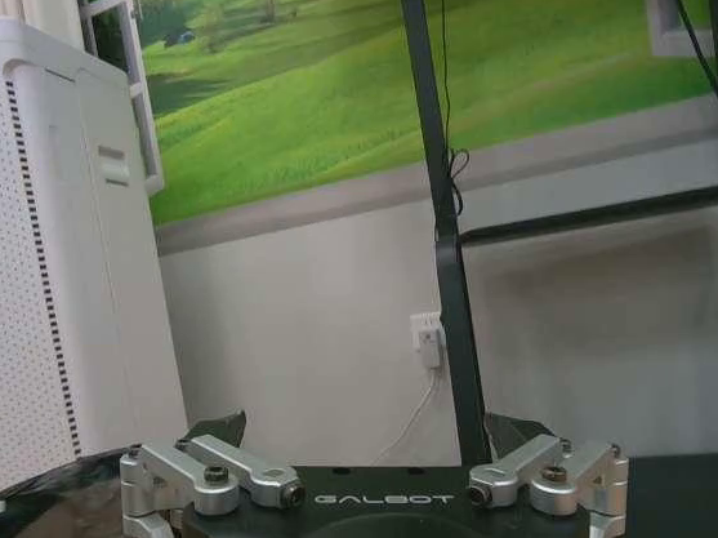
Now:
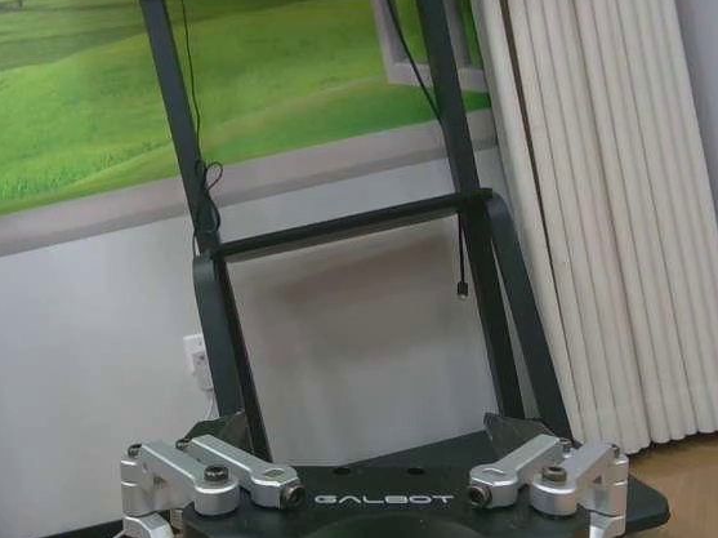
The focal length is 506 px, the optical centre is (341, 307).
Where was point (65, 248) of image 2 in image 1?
[314, 228]
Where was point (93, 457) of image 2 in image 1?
[323, 414]
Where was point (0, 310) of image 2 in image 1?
[260, 279]
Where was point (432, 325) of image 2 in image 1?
[682, 326]
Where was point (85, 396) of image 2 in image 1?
[321, 360]
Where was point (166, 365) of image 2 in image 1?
[393, 340]
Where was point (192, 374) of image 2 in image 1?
[417, 351]
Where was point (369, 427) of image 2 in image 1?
[594, 427]
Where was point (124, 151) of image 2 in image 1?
[371, 140]
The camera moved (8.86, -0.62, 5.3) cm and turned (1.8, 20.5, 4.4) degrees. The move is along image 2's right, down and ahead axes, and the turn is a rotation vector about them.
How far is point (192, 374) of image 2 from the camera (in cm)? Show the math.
Same point in image 1: (417, 351)
Lens distortion: small
Without the rotation = (417, 351) rotated by (-1.8, -20.5, -4.4) degrees = (238, 369)
Disparity in x = 238 - 192 = 46 px
Pixels from centre = 238 - 341 = -103 px
Depth = (focal length · move right - pixels from centre · move ahead) / disparity = (506 · 8.86 - (-103) · 5.3) / 46 = (4483.16 - (-545.9)) / 46 = 5029.06 / 46 = 109.3 cm
